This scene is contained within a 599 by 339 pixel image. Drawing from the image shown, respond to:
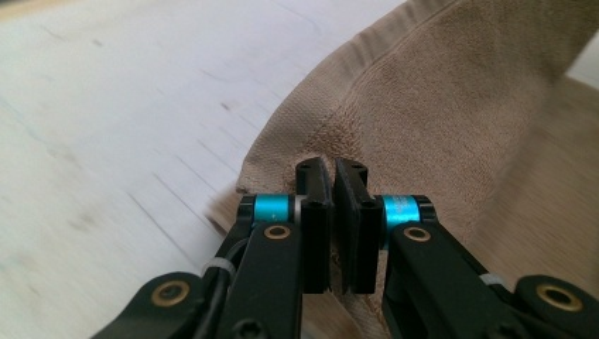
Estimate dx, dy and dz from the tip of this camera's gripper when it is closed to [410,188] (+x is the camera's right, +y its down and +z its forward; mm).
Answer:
(59, 4, 76)

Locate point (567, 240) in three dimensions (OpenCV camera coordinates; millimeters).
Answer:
(174, 46, 198)

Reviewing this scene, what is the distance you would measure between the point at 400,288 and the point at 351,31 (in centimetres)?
32.2

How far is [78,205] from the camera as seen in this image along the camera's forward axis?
0.19 m

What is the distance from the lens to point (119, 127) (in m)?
0.23

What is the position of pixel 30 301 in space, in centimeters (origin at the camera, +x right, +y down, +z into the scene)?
(-13.7, 6.7, 15.5)

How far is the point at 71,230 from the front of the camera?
0.584ft

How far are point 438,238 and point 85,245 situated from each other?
0.19 metres

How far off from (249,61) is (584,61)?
1.191 feet

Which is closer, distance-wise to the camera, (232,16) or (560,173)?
(560,173)

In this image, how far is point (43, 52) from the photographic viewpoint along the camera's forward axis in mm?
275

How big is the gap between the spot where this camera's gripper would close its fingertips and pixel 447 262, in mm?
56

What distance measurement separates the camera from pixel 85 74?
262 millimetres

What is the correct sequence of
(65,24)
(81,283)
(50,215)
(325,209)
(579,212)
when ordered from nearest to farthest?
(325,209) < (81,283) < (50,215) < (579,212) < (65,24)

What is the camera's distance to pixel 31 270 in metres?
0.16

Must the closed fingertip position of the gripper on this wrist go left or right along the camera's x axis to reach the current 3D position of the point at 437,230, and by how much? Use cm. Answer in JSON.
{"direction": "right", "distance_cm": 2.3}

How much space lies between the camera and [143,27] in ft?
1.02

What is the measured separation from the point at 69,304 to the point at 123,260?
3.0 centimetres

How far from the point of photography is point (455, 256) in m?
0.06

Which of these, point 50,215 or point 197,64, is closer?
point 50,215

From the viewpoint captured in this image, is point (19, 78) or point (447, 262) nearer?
point (447, 262)

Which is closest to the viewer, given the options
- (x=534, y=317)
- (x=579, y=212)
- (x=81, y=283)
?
(x=534, y=317)

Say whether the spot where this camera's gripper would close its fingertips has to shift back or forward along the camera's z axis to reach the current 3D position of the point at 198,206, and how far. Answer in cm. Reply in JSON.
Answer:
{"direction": "forward", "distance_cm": 8.1}

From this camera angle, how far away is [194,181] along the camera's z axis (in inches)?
8.07

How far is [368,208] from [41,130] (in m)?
0.25

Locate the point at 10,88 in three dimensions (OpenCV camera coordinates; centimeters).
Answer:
(-23.2, -6.5, 24.5)

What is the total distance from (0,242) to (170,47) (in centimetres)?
20.6
